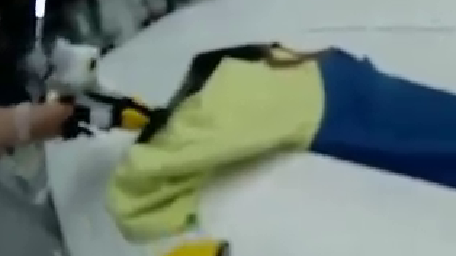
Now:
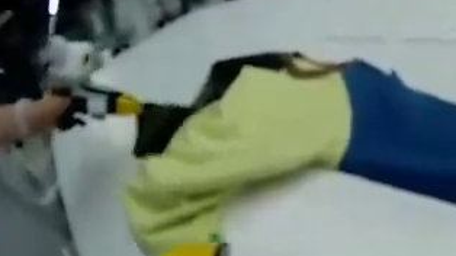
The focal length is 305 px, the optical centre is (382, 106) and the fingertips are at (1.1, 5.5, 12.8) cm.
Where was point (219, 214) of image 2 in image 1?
[196, 196]
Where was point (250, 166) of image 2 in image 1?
[226, 150]
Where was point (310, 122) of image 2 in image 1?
[284, 108]
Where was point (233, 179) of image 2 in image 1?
[209, 163]
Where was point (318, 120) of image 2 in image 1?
[292, 105]
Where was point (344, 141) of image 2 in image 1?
[316, 124]
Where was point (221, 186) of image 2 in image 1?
[198, 170]
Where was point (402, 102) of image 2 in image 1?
[372, 86]
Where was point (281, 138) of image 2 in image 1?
[256, 124]
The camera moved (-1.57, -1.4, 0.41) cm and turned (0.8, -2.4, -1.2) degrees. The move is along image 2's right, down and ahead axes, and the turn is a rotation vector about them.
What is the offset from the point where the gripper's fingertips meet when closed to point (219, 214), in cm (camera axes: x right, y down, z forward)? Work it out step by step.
Same point in image 1: (196, 196)
Lens distortion: too large to triangulate
Depth ≈ 24.9 cm
Right of the camera ≈ -15.7 cm
Down from the camera ≈ 10.4 cm
From the fingertips = (right, down, depth) − fingertips = (-15.7, 10.4, 24.9) − (1.1, 5.5, 12.8) = (-16.8, 4.9, 12.1) cm
Is that point where the fingertips would close? no
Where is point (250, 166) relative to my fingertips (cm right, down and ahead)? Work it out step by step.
Same point in image 1: (226, 150)
Lens distortion: large, but it mostly cancels out here
Corrected for the turn = (226, 150) rotated by (-0.8, 2.4, 1.2) degrees = (241, 150)
Shift in y = 150 − 166 = -16 px
Pixels from centre = 150 − 106 = 44 px
Depth = (focal length × move down − pixels from centre × move ahead) ÷ shift = (305 × (-1.4) − 44 × 0.41) ÷ (-16) = (-427 − 18.04) ÷ (-16) = -445.04 ÷ (-16) = 27.8 cm
Right of the camera ≈ -13.1 cm
Down from the camera ≈ 6.0 cm
From the fingertips = (right, down, depth) − fingertips = (-13.1, 6.0, 27.8) − (1.1, 5.5, 12.8) = (-14.2, 0.5, 15.0) cm
Is that point where the fingertips would close? no
